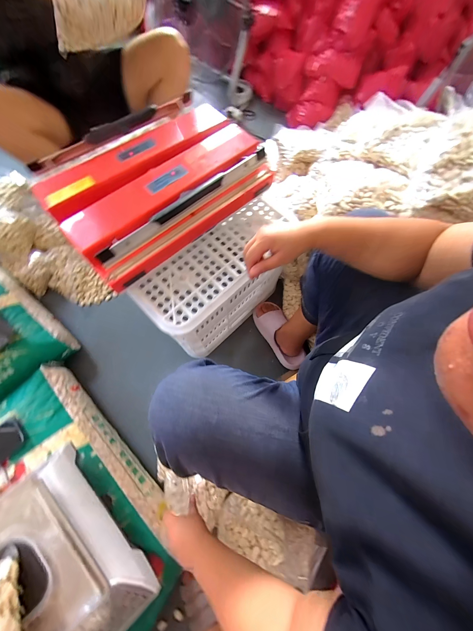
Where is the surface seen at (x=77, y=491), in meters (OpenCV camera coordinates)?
(-0.323, 0.358, 0.447)

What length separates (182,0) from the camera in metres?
0.98

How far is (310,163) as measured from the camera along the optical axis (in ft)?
2.25

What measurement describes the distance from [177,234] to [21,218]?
2.377ft

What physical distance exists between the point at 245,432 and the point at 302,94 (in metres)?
1.45

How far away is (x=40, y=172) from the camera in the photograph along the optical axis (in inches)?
18.08

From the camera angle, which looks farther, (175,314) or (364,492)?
(175,314)

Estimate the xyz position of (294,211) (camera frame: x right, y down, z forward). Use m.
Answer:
(0.147, -0.261, 0.553)

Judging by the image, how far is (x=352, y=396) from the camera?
0.698 ft

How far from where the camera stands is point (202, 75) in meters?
1.22

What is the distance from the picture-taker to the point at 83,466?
51.7 cm

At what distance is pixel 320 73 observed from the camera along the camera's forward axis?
994 mm

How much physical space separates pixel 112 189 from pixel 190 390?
0.44m

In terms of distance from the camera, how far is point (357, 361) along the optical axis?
236 mm

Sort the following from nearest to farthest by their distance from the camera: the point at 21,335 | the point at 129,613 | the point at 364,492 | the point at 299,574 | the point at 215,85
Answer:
the point at 364,492 → the point at 129,613 → the point at 299,574 → the point at 21,335 → the point at 215,85

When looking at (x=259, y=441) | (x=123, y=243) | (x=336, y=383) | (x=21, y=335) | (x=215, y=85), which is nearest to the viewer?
(x=336, y=383)

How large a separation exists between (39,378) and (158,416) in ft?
1.80

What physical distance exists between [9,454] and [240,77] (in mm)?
1842

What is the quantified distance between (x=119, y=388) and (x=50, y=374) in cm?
18.2

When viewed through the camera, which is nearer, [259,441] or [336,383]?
[336,383]

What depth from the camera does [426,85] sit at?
1149 millimetres

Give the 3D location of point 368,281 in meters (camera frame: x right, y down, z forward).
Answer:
(0.253, -0.064, 0.424)

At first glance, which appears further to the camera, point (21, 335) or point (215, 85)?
point (215, 85)
